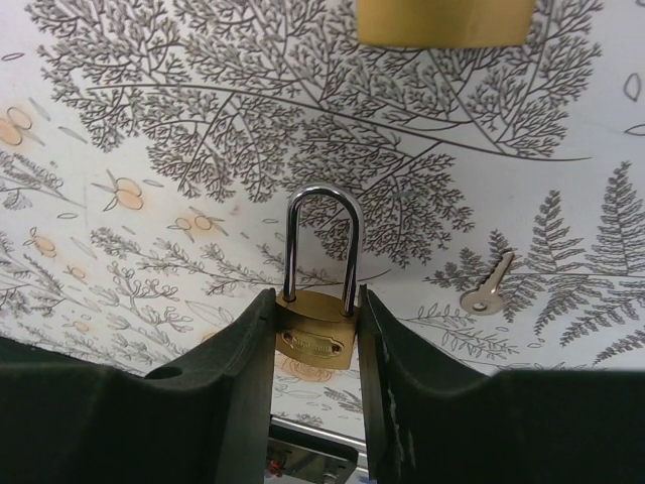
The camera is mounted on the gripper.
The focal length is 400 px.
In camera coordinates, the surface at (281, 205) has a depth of 14.0 cm.
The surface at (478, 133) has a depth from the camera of 10.9 cm.
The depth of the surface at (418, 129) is 11.1 cm.
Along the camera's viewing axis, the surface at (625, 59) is 9.0 cm out.
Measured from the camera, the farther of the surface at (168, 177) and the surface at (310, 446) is the surface at (310, 446).
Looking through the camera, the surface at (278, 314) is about 13.2 cm away.
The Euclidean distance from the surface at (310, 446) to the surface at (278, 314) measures 19.2 cm.
